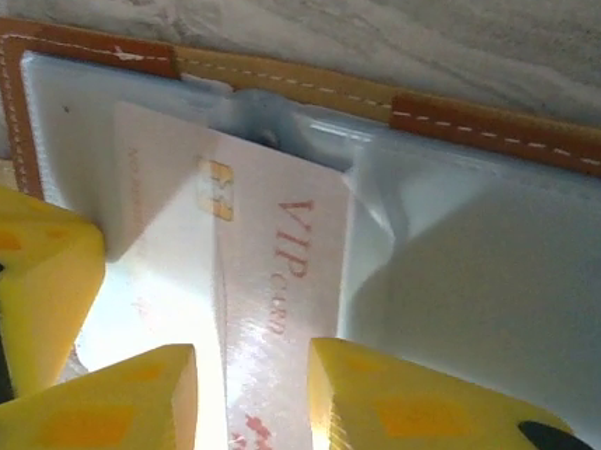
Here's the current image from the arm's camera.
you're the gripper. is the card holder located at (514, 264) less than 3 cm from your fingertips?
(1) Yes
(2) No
2
